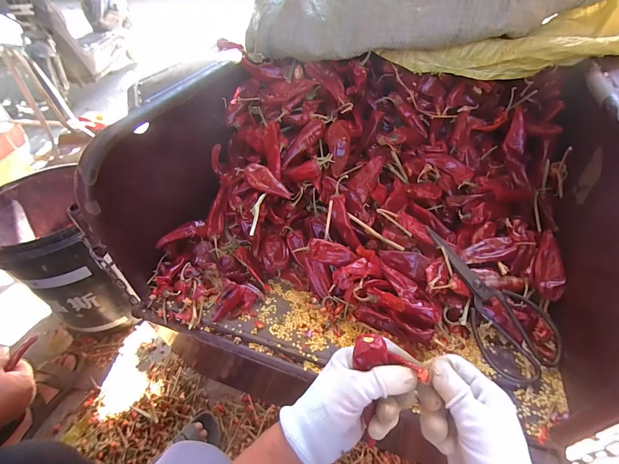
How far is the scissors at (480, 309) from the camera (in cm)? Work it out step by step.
Opposite edges: (429, 226), (510, 388)
Actual size across the view ≈ 22.2 cm
Size in the image = √((510 − 429)² + (388 − 226)²) = 181 px
Focal length ≈ 310 px
Distance from the camera = focal length × actual size / size in the image = 310 × 22.2 / 181 = 38.0 cm
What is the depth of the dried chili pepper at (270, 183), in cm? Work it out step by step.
Opposite edges: (253, 163), (288, 199)
Actual size across the view ≈ 7.6 cm
Size in the image = √((288 − 253)² + (199 − 163)²) = 50 px
Distance from the camera = focal length × actual size / size in the image = 310 × 7.6 / 50 = 47.1 cm
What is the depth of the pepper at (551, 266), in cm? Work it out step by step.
Opposite edges: (542, 233), (556, 300)
Actual size across the view ≈ 8.8 cm
Size in the image = √((556 − 542)² + (300 − 233)²) = 68 px
Distance from the camera = focal length × actual size / size in the image = 310 × 8.8 / 68 = 40.1 cm
